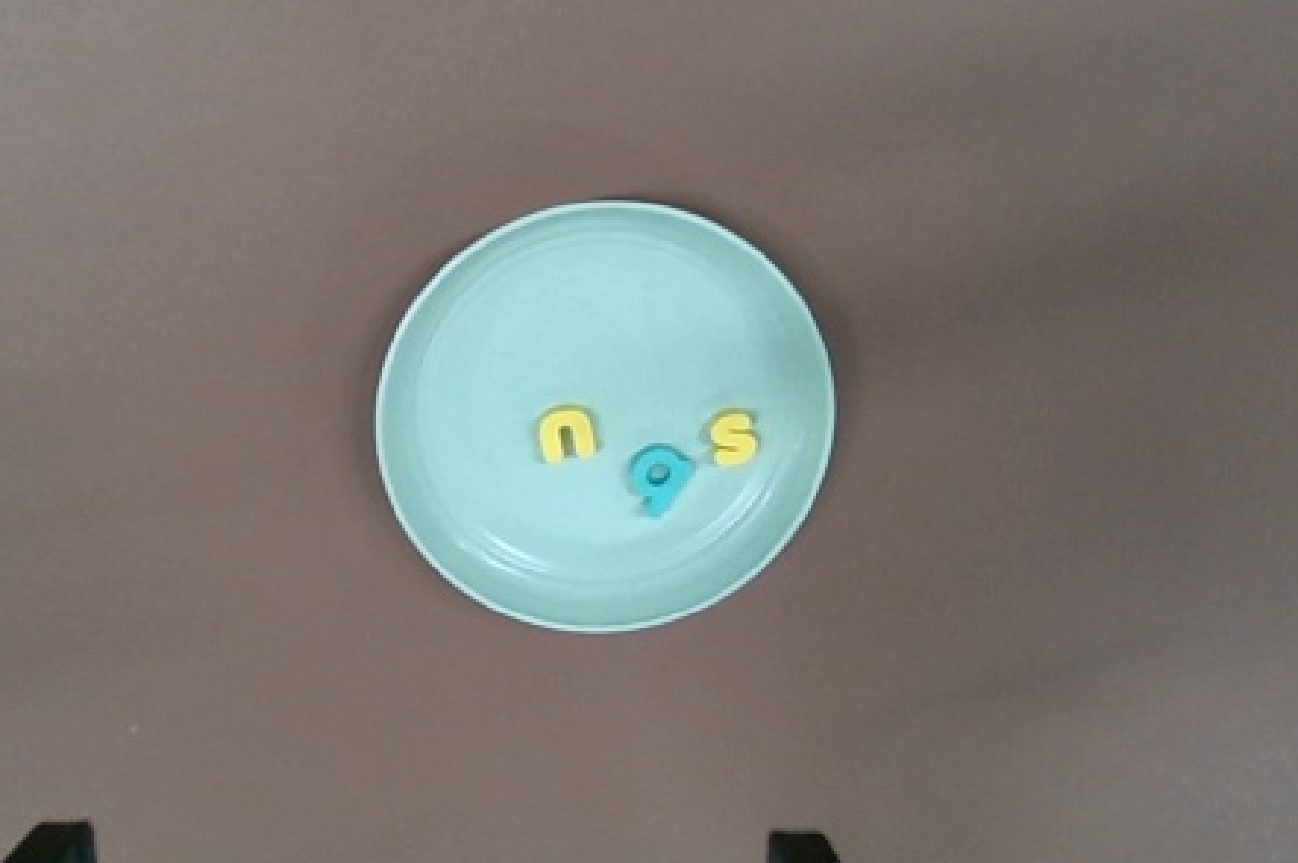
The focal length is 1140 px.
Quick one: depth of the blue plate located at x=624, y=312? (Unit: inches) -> approximately 19.4 in
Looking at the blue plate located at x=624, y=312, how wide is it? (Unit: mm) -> approximately 196 mm
